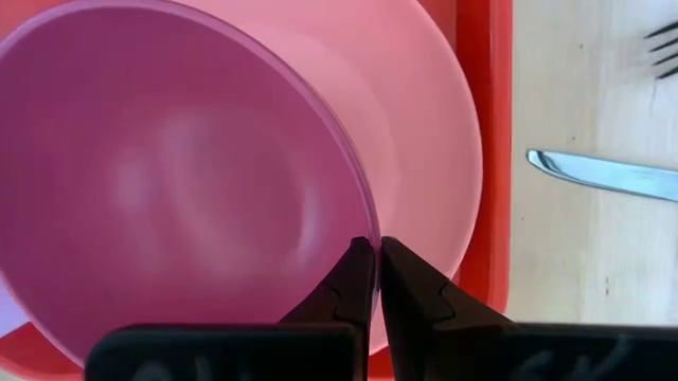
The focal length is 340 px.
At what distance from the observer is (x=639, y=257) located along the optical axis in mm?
193

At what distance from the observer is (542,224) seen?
7.73 inches

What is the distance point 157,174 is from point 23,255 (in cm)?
5.9

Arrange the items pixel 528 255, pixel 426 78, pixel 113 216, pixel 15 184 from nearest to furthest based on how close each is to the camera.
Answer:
pixel 15 184, pixel 113 216, pixel 426 78, pixel 528 255

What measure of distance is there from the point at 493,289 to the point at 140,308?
176 millimetres

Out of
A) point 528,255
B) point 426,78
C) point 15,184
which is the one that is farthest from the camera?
point 528,255

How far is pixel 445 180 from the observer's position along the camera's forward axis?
0.603ft

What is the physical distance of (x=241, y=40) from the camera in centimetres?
10.0

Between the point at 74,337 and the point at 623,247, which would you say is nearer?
the point at 74,337

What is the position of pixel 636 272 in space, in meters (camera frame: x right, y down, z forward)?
(0.168, 0.045, 0.195)

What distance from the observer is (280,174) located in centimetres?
14.9

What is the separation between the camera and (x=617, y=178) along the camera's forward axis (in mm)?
186

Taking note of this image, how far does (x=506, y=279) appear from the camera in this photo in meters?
0.183

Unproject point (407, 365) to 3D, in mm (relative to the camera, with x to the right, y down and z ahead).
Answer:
(15, 39, 78)

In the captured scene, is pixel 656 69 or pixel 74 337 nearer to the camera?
pixel 74 337

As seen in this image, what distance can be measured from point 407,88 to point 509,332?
6.33 inches

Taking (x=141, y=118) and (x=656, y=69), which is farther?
(x=656, y=69)

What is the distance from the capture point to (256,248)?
15.7 centimetres

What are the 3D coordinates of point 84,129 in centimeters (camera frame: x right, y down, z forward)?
(-10.6, -2.6, 14.0)

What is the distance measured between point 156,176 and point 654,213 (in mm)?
260

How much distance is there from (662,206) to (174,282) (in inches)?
10.13

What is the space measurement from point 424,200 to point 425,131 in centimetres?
3.8

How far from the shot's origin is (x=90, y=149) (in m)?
0.144
